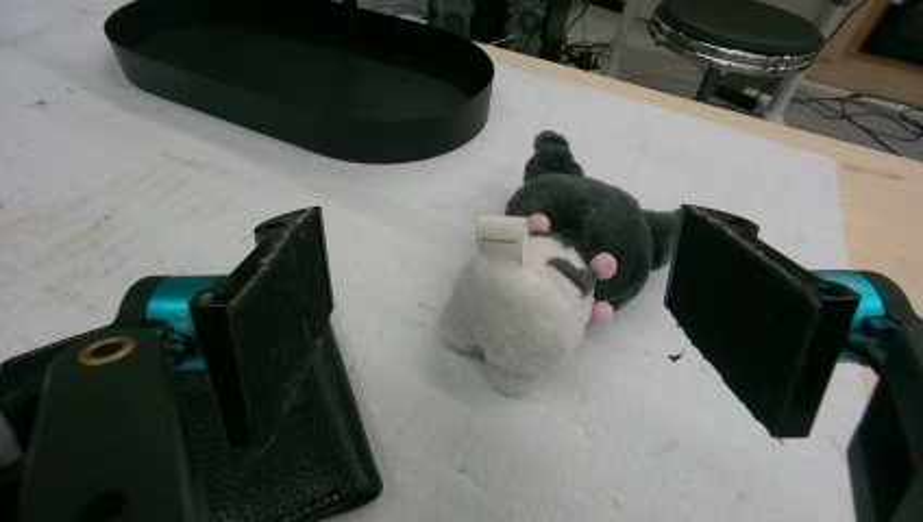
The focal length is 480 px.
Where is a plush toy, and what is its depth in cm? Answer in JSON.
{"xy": [521, 309], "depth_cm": 15.9}
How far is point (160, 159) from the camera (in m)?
0.278
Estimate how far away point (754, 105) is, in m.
1.811
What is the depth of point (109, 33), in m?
0.333
